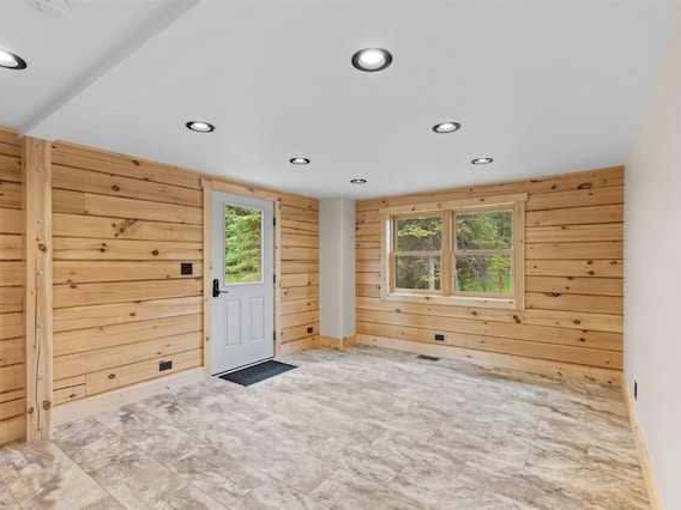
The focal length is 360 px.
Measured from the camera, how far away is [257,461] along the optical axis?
2354 mm

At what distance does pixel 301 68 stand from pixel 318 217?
373 centimetres

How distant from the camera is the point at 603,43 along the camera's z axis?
5.05 feet

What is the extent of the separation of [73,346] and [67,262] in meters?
0.68

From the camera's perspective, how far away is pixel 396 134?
8.83 feet

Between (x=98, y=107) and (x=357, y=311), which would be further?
(x=357, y=311)

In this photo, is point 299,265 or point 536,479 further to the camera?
point 299,265

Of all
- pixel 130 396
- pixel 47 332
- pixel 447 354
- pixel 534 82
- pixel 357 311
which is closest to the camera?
pixel 534 82

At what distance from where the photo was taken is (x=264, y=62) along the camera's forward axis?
169cm

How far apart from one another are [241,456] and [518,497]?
5.52ft

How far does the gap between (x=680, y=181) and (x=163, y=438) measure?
332 centimetres

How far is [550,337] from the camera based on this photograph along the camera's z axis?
13.1ft

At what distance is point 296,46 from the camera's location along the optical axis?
155 centimetres

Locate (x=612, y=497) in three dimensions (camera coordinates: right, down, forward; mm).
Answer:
(1481, 1324, 1981)

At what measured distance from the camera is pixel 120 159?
3.24 metres

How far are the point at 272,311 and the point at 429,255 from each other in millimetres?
2248

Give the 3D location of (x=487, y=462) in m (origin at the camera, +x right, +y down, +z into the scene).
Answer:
(0.94, 1.33, 2.33)

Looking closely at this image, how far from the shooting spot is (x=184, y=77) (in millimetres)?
1838

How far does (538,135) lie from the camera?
8.94 feet

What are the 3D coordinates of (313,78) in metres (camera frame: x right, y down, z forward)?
(-0.14, -0.90, 1.84)

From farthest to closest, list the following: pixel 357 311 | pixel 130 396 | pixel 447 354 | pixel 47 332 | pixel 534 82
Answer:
pixel 357 311 → pixel 447 354 → pixel 130 396 → pixel 47 332 → pixel 534 82

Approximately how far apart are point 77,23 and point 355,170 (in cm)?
260
